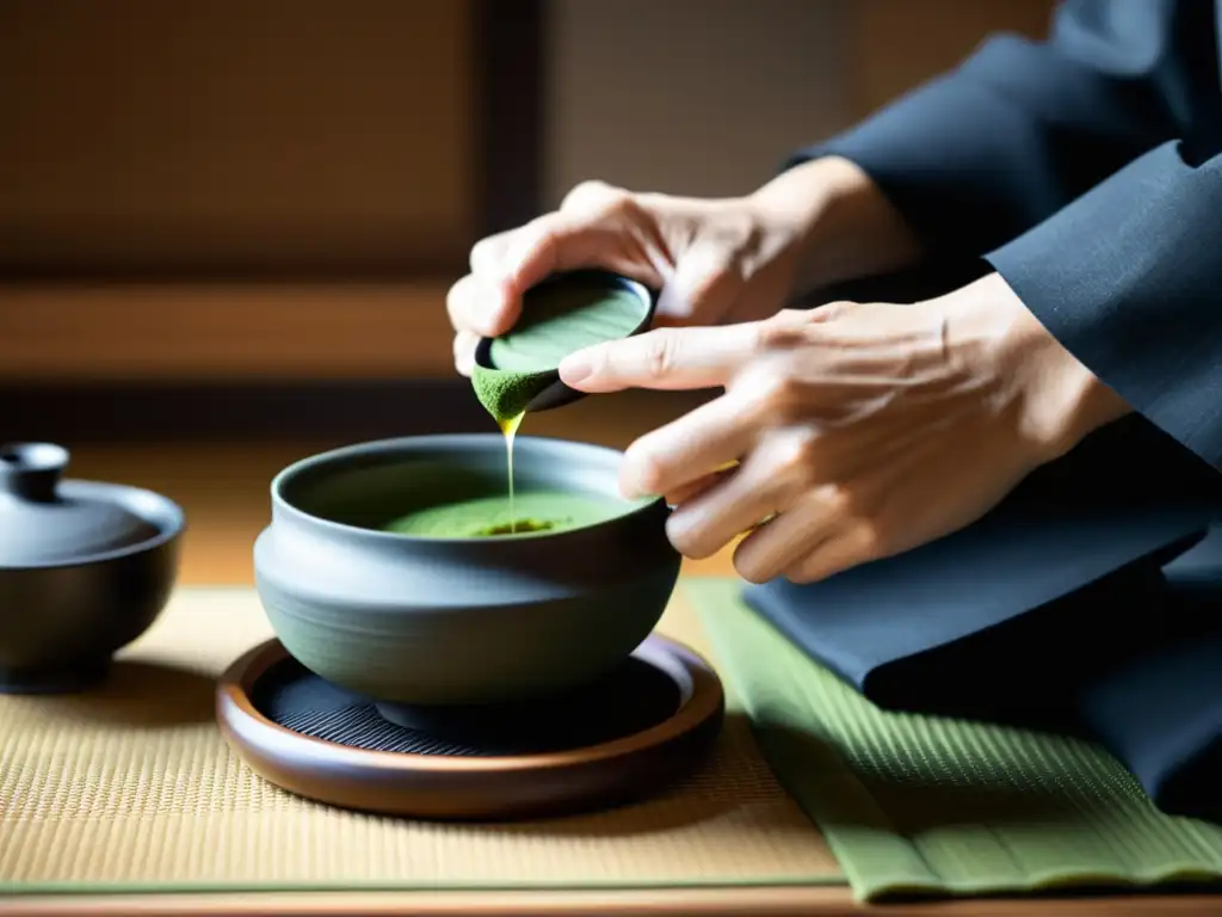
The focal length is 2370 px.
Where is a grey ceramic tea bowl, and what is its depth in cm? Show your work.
Position in the image: (456, 580)
Edge pixels: (254, 562), (672, 580)
Size in the image = √((672 - 254)² + (580 - 562)²) = 418 px
Physical size ≈ 13.0 cm
Depth = focal length × physical size / size in the image = 2370 × 13.0 / 418 = 73.7 cm
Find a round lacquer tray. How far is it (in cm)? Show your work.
Position in the image: (473, 742)
Edge pixels: (227, 742), (715, 733)
Size in the image = √((715 - 227)² + (742 - 733)²) = 488 px
Physical size ≈ 15.6 cm
Depth = focal length × physical size / size in the image = 2370 × 15.6 / 488 = 75.8 cm
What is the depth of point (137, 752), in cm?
78.8
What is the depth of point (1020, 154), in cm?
95.4
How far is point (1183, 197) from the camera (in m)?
0.76
